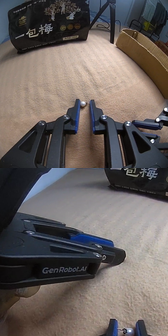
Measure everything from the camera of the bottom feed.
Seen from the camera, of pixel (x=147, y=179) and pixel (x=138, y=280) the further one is pixel (x=147, y=179).
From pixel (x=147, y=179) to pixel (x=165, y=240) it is 16.8 cm.
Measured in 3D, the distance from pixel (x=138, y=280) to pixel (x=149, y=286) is 1.4 cm.
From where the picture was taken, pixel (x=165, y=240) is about 17.4 cm away.
